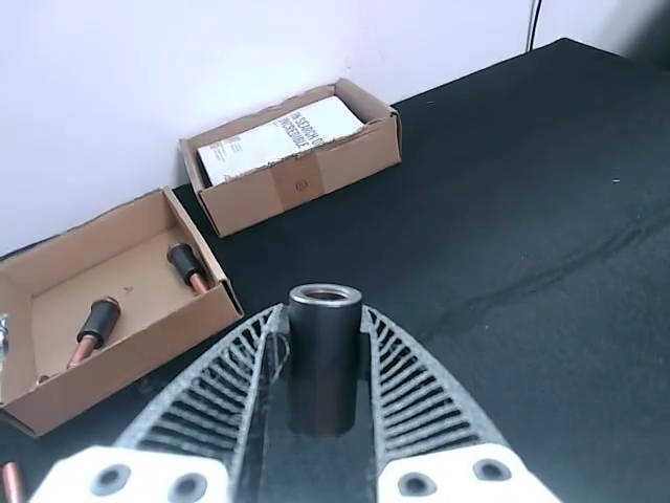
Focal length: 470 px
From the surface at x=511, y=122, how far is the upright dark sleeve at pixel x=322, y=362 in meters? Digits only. 0.429
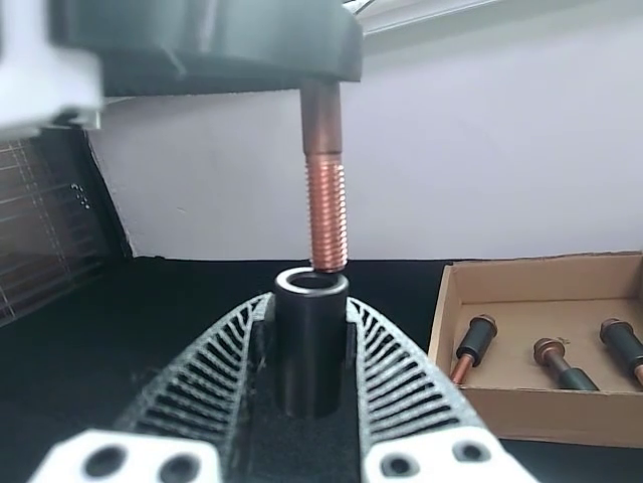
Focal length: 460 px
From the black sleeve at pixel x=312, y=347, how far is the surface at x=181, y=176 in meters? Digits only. 0.557
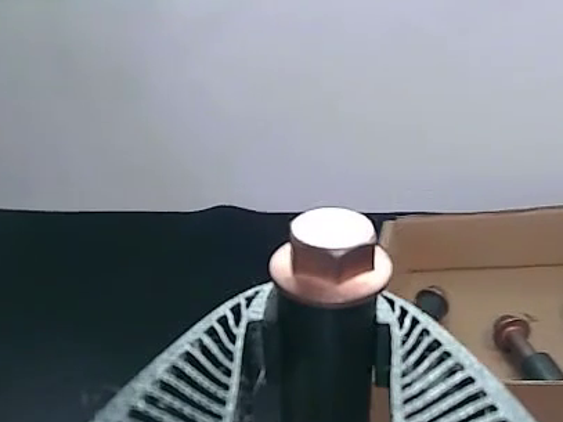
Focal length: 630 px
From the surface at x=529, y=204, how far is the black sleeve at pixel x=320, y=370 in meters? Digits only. 0.373
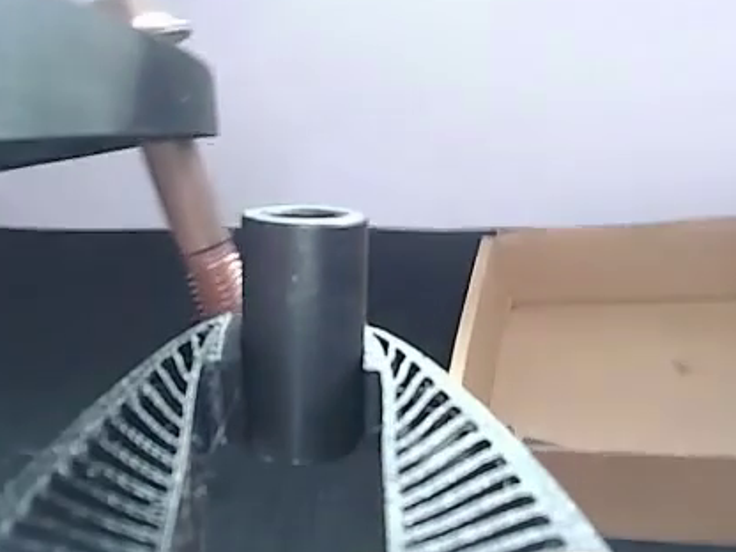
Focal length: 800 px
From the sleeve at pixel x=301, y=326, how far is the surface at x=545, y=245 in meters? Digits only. 0.289
